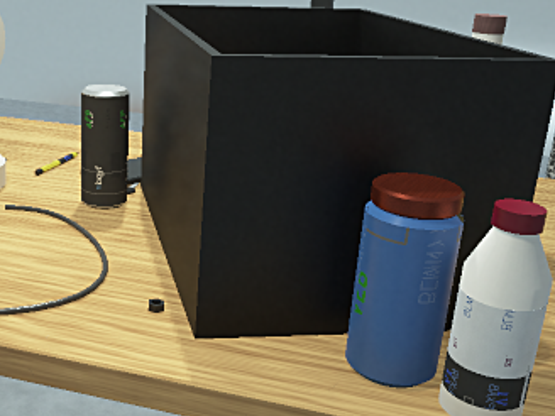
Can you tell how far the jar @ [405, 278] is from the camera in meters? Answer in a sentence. In this image, the depth of the jar @ [405, 278] is roughly 0.534 m.
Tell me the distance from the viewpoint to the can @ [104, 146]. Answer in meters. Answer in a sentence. The can @ [104, 146] appears at a camera distance of 0.826 m.
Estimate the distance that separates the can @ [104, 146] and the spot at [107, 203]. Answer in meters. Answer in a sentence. From the can @ [104, 146] to the spot at [107, 203] it is 0.067 m.
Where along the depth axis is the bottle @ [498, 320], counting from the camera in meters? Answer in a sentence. The range from the camera to the bottle @ [498, 320] is 0.508 m.
